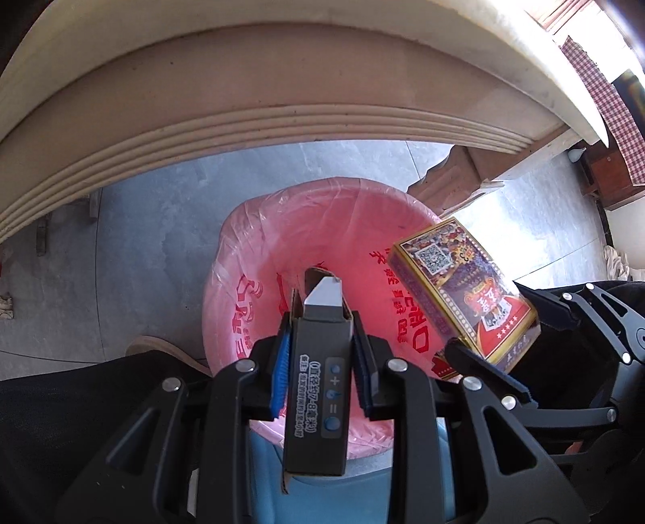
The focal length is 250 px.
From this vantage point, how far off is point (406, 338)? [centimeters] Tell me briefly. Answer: 30.6 cm, roughly.
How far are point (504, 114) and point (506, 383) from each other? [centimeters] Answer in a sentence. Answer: That's roughly 15.8 cm.
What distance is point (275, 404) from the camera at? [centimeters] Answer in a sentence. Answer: The camera is 6.7 cm from point (275, 404).
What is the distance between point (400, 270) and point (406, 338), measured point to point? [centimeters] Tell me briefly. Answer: Approximately 20.5 cm.
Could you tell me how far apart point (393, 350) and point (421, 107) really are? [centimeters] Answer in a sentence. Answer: It comes to 29.5 cm.
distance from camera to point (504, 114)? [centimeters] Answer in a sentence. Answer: I'd say 10.9 cm.
